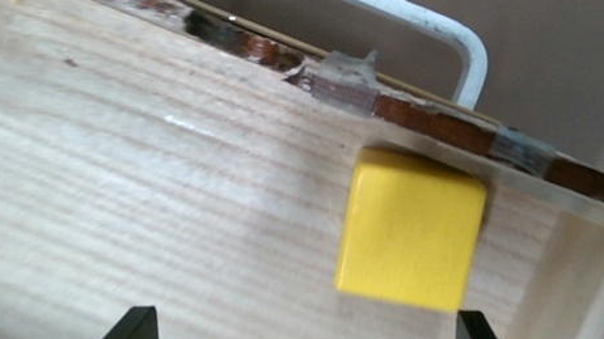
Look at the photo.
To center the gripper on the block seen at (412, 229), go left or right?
Right
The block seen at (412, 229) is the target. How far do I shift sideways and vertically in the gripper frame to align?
Right by 3.6 centimetres / up by 2.1 centimetres
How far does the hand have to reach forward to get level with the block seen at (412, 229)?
Around 3.1 centimetres
